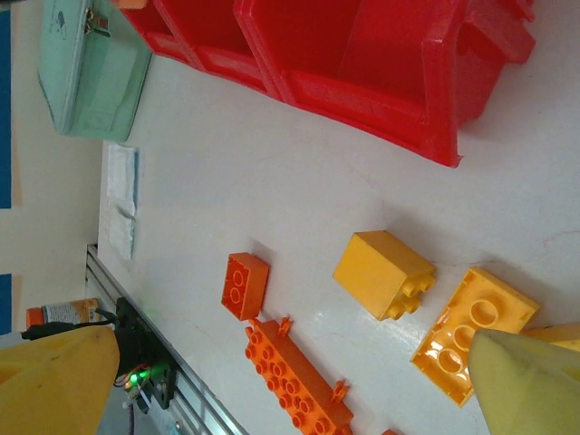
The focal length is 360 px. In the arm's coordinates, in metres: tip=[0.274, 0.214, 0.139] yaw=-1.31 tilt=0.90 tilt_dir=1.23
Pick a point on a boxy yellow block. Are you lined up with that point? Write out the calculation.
Boxy yellow block: pixel (385, 275)
Going straight down, the gripper lands at: (463, 285)
Offset right in the picture ~ -0.032 m
Offset up in the picture ~ 0.002 m
Picture right, in the arm's axes = (cos(yaw), sin(yaw)) = (cos(-1.31), sin(-1.31)) = (0.258, -0.966)
Picture up, in the arm's axes = (-sin(yaw), cos(yaw)) = (0.966, 0.258)
Move = offset right * picture right + offset up * picture up = -0.032 * (0.258, -0.966) + 0.002 * (0.966, 0.258) = (-0.006, 0.031) m
Goal = tip + move = (0.274, 0.214) + (-0.006, 0.031) = (0.268, 0.245) m
Distance to move = sqrt((-0.006)**2 + 0.031**2) = 0.032 m
Lined up (within 0.02 m)? 0.032 >= 0.02, so no
